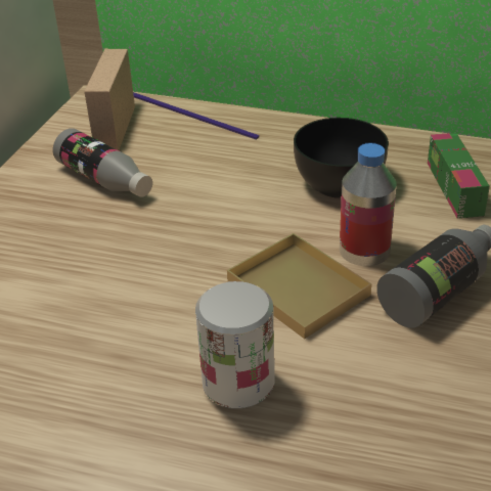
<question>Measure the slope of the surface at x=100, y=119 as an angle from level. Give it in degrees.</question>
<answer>90</answer>
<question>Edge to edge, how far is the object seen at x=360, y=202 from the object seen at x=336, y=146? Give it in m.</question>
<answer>0.05</answer>
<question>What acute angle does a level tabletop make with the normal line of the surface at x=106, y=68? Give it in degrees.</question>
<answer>90</answer>
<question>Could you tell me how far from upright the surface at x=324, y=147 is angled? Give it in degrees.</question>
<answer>25</answer>
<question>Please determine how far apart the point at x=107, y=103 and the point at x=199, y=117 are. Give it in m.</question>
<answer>0.17</answer>
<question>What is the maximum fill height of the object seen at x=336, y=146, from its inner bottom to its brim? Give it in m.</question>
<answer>0.06</answer>
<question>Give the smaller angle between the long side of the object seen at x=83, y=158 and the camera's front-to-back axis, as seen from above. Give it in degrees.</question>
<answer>46</answer>
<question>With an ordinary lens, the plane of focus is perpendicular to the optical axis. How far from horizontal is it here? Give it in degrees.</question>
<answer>52</answer>
